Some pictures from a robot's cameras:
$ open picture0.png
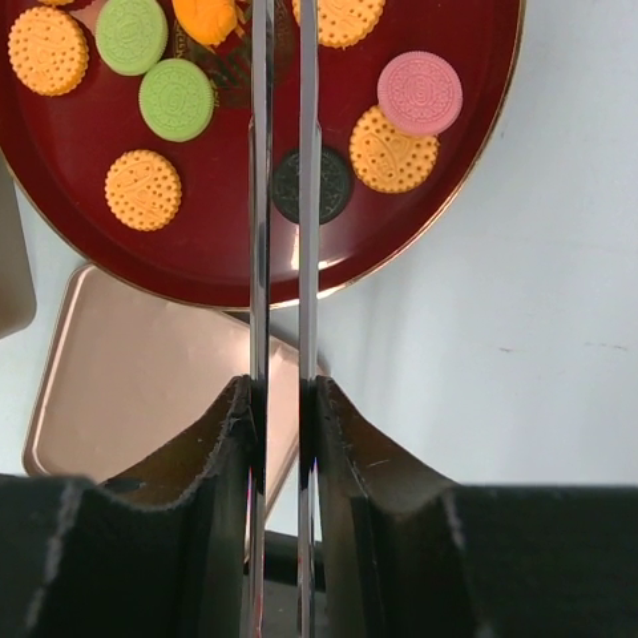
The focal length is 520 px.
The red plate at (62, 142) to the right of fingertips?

nope

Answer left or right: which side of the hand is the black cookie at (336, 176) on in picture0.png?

right

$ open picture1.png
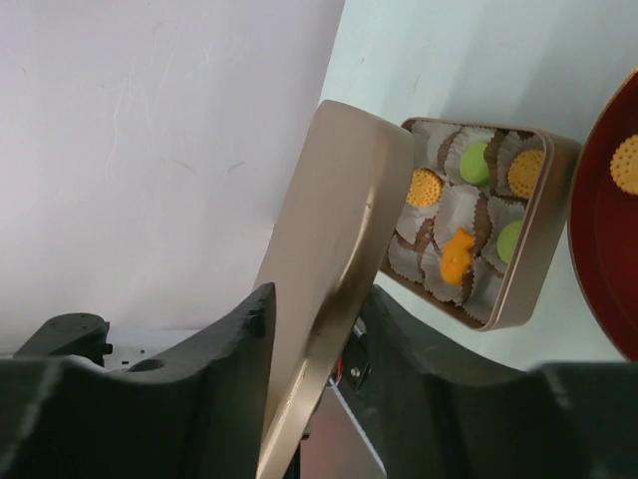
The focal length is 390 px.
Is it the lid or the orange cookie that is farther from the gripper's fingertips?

orange cookie

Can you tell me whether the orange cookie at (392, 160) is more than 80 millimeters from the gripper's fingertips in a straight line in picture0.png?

yep

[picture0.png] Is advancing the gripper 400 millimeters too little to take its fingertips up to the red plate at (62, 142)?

nope

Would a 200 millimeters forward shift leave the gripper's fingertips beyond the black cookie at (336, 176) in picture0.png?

yep

